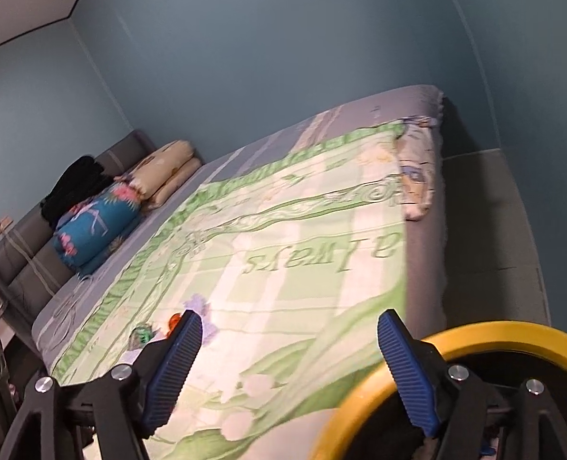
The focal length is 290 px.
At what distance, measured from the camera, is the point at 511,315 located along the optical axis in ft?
2.063

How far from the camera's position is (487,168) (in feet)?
3.911

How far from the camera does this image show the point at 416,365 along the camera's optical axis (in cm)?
8.0

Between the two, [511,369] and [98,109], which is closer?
[511,369]

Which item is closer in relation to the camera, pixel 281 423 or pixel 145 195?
pixel 281 423

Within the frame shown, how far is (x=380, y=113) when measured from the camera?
1.069 meters

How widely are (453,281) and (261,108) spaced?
4.981 ft

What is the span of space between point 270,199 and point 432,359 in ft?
2.612

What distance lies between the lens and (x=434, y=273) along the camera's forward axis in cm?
47.2

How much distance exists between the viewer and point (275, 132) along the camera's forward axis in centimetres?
186.1

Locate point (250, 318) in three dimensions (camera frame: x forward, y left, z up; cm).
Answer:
(49.6, 5.8, -15.6)

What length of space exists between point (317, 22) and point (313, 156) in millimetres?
964

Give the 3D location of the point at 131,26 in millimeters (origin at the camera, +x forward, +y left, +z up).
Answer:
(1664, 1213, 1618)

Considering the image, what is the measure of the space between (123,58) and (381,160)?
2.419 metres

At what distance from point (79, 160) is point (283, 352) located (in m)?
1.879

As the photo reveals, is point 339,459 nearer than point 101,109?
Yes

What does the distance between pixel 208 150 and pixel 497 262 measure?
208.1cm

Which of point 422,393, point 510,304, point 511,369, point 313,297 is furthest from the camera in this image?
point 510,304

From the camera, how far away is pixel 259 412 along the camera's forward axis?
32.2cm

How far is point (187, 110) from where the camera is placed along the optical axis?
2.037m

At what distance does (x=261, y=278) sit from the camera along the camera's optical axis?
573mm

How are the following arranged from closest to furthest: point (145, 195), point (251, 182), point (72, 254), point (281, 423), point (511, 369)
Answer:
point (511, 369) < point (281, 423) < point (251, 182) < point (72, 254) < point (145, 195)

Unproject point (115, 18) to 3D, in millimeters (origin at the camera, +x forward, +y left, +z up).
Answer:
(1645, 1409, 1767)
